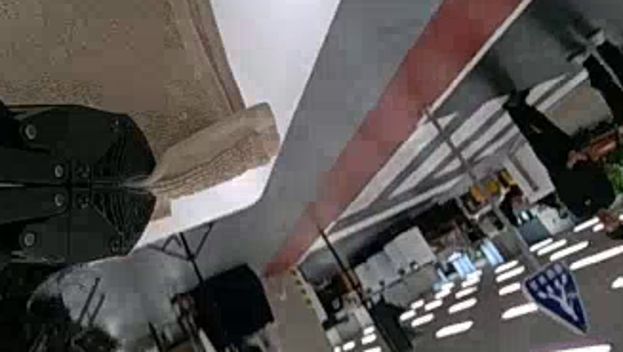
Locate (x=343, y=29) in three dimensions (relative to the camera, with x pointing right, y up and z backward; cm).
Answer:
(16.0, 73.7, -209.6)

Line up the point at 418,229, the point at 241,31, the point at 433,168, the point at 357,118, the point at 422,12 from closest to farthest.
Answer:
the point at 241,31 → the point at 422,12 → the point at 357,118 → the point at 433,168 → the point at 418,229

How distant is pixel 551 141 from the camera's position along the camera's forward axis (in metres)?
4.585

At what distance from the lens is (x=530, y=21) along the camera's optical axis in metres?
3.213

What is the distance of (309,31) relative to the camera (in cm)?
53.4

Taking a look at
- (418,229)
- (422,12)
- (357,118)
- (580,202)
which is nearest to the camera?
(422,12)

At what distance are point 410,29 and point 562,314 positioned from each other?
223.1 centimetres

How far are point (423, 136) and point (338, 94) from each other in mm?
2005

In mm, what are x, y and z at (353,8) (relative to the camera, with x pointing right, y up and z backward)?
(197, 798, -1988)

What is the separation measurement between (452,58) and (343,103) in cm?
93.2

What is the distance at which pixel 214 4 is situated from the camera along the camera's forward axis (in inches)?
16.87

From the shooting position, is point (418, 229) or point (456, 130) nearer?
point (456, 130)

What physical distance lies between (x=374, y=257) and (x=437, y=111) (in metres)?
6.029

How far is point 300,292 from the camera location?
6.924m

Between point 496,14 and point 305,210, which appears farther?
point 305,210

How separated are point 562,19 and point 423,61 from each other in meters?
1.557

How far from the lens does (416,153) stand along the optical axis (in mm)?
4841

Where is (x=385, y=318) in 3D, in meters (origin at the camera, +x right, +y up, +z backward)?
(0.938, -1.820, -5.244)

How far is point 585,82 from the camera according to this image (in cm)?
587.1

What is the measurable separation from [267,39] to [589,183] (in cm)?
481.4

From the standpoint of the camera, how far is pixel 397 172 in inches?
203.50

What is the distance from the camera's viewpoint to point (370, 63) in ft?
8.311

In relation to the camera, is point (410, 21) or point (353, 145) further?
point (353, 145)
